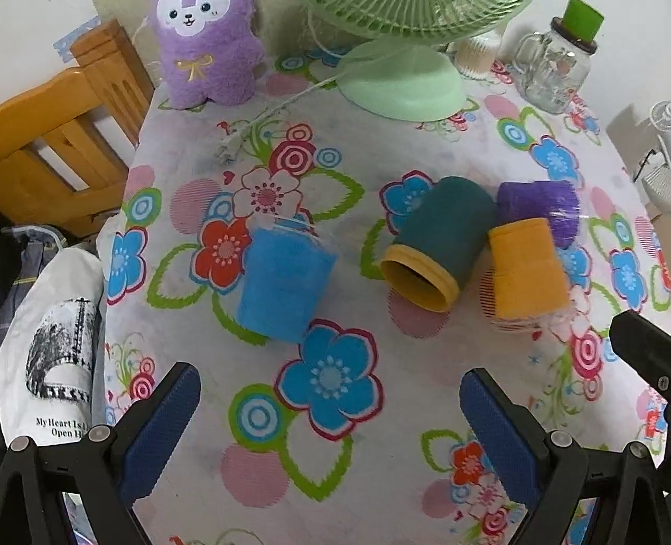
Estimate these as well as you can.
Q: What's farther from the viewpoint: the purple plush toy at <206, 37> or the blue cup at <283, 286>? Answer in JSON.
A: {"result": "purple plush toy"}
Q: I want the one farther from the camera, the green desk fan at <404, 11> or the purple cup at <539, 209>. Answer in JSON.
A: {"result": "purple cup"}
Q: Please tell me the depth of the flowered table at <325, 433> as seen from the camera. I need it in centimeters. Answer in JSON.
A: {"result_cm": 23.5}
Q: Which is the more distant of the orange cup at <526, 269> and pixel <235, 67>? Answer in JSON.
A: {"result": "pixel <235, 67>"}
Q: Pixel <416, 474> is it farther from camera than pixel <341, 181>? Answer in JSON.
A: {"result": false}
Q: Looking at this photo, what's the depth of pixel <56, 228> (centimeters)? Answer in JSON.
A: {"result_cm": 57.2}
